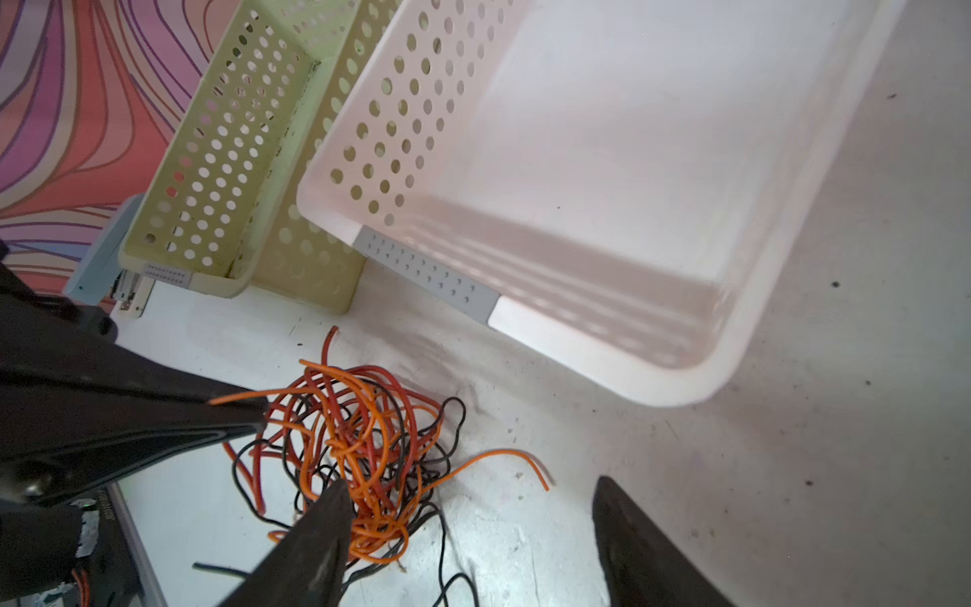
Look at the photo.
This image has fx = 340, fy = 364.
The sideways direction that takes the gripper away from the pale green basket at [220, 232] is right.
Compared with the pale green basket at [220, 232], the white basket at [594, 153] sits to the right in the photo.
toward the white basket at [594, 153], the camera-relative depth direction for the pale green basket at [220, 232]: closer
